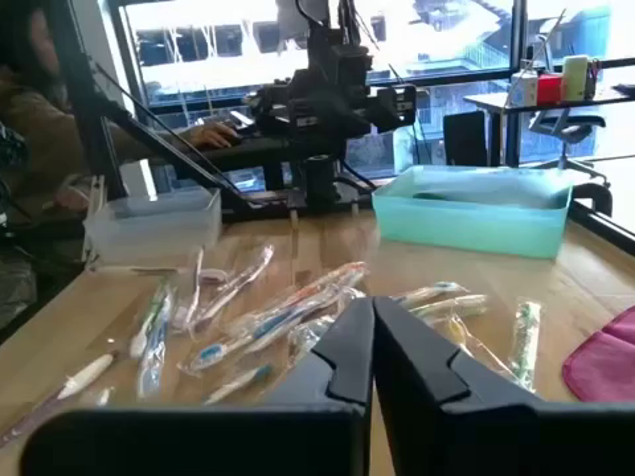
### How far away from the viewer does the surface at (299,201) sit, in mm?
760 millimeters

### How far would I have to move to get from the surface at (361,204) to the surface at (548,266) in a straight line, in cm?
33.0 centimeters

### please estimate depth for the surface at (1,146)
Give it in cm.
89.2 centimeters

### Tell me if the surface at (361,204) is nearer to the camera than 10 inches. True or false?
false

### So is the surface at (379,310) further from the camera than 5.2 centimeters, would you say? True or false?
true

